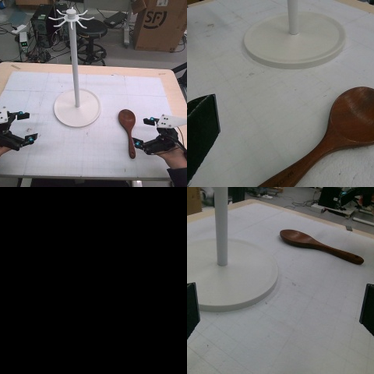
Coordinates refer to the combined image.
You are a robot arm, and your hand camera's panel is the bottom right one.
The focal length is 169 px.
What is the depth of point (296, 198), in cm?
318.7
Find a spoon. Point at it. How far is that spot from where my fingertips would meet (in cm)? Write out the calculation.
Where the fingertips would meet: at (278, 290), depth ≈ 11.2 cm
Spoon: at (319, 245), depth ≈ 42.4 cm
Forward = object depth - fingertip depth = 42.4 - 11.2 = 31.2 cm
Right of the fingertips ≈ 13.3 cm
Down from the fingertips ≈ -9.3 cm
Straight-line distance = √(forward² + right² + down²) = √(31.2² + 13.3² + (-9.3)²) = 35.2 cm
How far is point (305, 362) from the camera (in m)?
0.190
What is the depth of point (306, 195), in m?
3.426
